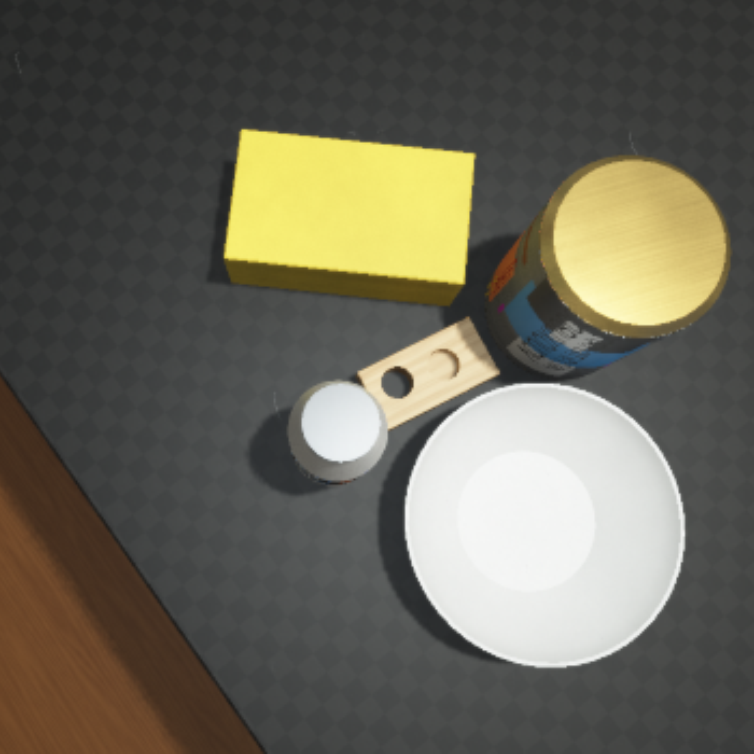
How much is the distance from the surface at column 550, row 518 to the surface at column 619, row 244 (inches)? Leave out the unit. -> 6
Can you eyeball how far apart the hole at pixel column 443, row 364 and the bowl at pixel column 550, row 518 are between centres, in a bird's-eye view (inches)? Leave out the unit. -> 3
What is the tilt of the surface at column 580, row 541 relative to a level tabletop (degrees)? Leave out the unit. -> 1
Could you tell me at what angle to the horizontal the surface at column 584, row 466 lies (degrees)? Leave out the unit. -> 40
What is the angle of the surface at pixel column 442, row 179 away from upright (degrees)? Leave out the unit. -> 90
